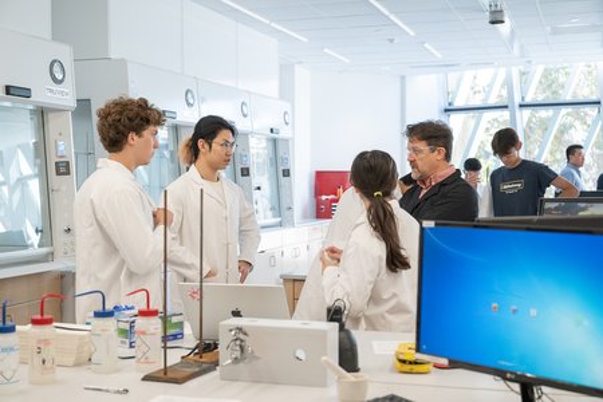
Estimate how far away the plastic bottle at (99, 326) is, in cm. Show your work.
Endpoints: (92, 290), (110, 372)
True size ≈ 23.5 cm
Size in the image = √((110 − 92)² + (372 − 290)²) = 84 px
Focal length ≈ 750 px
Distance = focal length × true size ÷ size in the image = 750 × 23.5 ÷ 84 = 209.8 cm
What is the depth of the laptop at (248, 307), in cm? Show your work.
Endpoints: (183, 313), (289, 311)
True size ≈ 32.6 cm
Size in the image = √((289 − 183)² + (313 − 311)²) = 106 px
Distance = focal length × true size ÷ size in the image = 750 × 32.6 ÷ 106 = 230.7 cm
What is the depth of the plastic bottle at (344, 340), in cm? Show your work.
Endpoints: (334, 301), (352, 372)
True size ≈ 19.7 cm
Size in the image = √((352 − 334)² + (372 − 301)²) = 73 px
Distance = focal length × true size ÷ size in the image = 750 × 19.7 ÷ 73 = 202.4 cm
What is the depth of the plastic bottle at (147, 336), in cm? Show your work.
Endpoints: (142, 288), (150, 371)
True size ≈ 23.8 cm
Size in the image = √((150 − 142)² + (371 − 288)²) = 83 px
Distance = focal length × true size ÷ size in the image = 750 × 23.8 ÷ 83 = 215.1 cm
